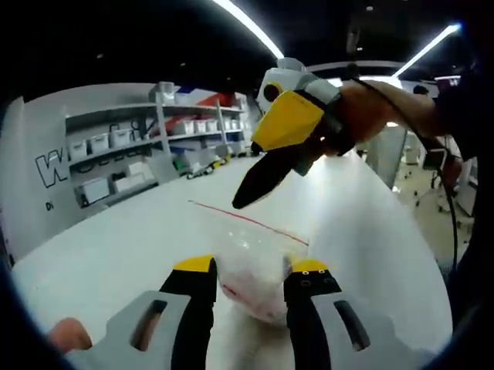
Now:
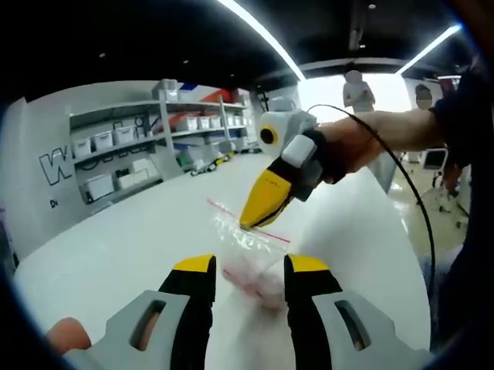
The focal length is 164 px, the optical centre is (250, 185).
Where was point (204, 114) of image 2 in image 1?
[201, 118]
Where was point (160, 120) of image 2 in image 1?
[156, 123]
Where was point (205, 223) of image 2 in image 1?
[200, 227]
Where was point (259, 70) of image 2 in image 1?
[256, 73]
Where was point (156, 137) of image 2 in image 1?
[152, 140]
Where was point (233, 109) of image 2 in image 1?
[230, 112]
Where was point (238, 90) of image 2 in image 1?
[235, 94]
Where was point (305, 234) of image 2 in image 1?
[311, 237]
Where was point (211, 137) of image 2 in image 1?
[207, 141]
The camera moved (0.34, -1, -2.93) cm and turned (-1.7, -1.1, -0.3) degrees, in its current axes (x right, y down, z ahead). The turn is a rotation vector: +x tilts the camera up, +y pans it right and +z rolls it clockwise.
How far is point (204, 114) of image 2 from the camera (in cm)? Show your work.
Match in image 1: (201, 118)
Lens distortion: too large to triangulate
Depth by eye ≈ 322.9 cm
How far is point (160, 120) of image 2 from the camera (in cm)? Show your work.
Match in image 1: (156, 123)
Lens distortion: too large to triangulate
Depth by eye ≈ 247.0 cm
